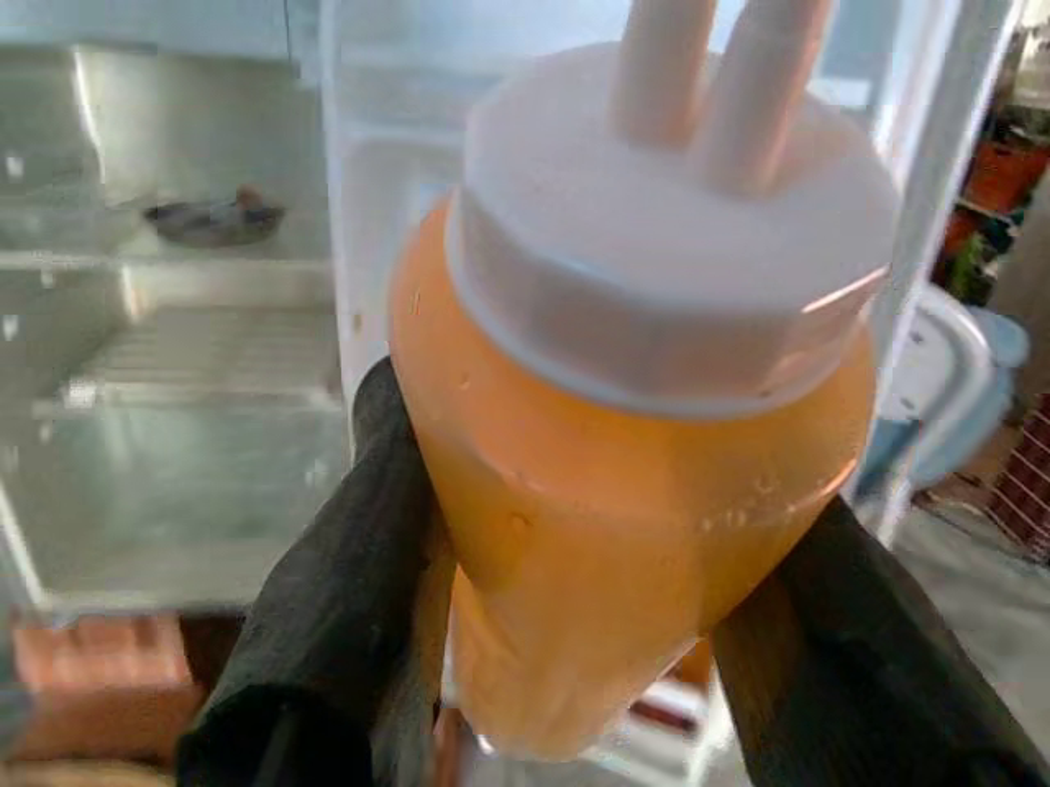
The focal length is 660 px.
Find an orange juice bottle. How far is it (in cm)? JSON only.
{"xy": [629, 336], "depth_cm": 5.5}
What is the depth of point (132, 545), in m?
0.86
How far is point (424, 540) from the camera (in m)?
0.06
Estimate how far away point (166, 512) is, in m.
0.85
